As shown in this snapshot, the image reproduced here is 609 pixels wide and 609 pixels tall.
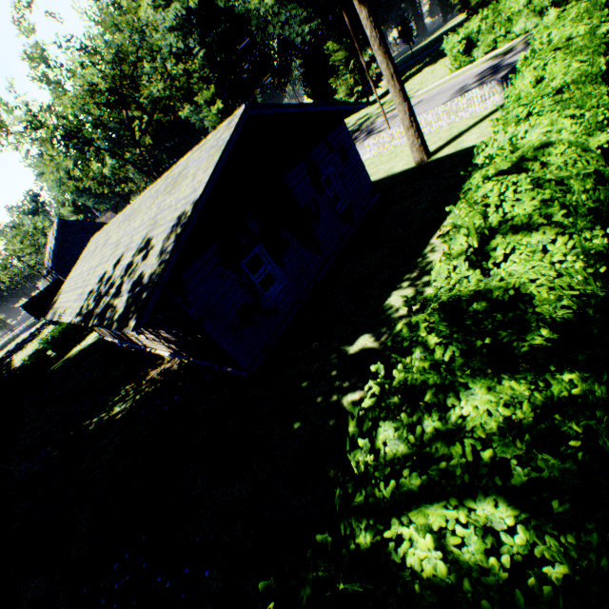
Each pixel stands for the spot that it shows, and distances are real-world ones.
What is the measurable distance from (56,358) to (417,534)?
4031cm

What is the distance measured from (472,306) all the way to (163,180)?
12760mm

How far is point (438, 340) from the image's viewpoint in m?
3.59

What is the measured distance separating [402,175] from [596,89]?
10352 millimetres

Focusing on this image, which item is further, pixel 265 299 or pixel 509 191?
pixel 265 299

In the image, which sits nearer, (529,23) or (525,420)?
(525,420)

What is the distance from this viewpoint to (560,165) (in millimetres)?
5438

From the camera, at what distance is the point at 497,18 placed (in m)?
25.8

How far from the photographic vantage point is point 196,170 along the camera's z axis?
902 cm

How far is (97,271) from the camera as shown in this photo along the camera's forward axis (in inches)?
538

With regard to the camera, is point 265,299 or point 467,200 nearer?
point 467,200

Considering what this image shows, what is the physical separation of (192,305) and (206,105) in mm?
57484

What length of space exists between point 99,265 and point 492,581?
16.5 m

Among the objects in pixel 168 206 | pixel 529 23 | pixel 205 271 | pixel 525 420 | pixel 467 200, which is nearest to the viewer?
pixel 525 420

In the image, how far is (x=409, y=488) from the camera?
261cm

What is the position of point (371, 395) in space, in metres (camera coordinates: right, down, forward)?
(1.42, 1.92, 6.43)

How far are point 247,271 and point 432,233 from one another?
5.93m

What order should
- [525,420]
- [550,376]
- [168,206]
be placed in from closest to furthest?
[550,376] < [525,420] < [168,206]

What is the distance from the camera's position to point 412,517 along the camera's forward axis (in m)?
2.61

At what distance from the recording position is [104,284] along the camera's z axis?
11.0 metres

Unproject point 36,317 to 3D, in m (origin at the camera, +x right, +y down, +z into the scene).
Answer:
(-34.34, 1.65, 39.03)

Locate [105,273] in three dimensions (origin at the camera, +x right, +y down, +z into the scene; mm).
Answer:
(-7846, -1217, 11984)

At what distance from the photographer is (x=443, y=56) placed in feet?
135
